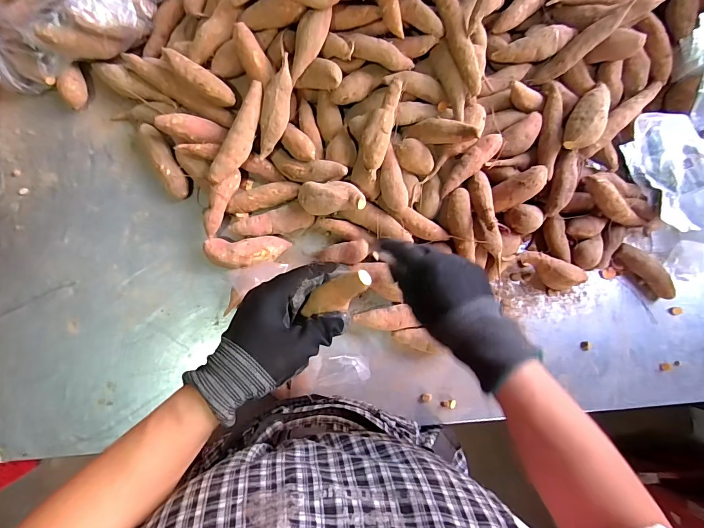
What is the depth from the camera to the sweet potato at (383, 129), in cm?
51.2
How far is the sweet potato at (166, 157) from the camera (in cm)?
54.1
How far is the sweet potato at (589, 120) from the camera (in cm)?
53.6
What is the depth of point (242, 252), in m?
0.517
